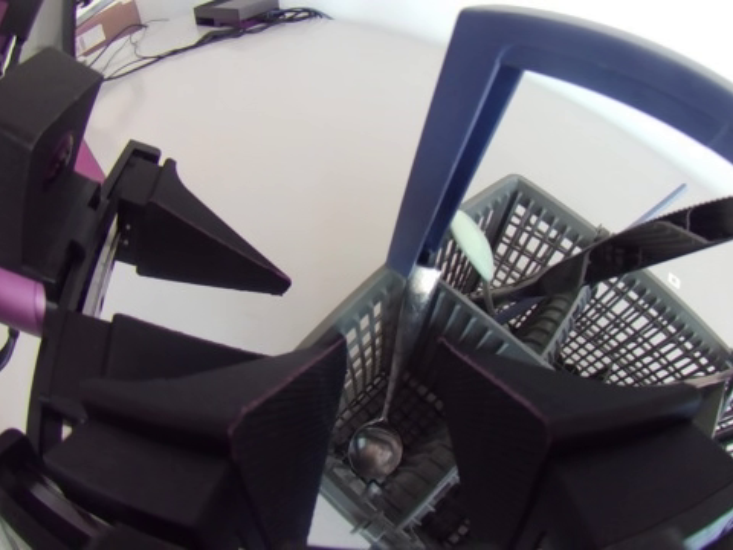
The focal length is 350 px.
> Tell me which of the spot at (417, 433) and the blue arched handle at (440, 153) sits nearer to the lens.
The blue arched handle at (440, 153).
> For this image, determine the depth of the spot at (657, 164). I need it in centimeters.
36.0 centimeters.
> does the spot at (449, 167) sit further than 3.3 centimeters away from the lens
Yes.
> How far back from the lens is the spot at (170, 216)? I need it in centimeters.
12.5 centimeters.
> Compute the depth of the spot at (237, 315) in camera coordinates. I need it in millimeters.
240 millimeters.
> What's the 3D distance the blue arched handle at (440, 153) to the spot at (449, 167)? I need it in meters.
0.004 meters.
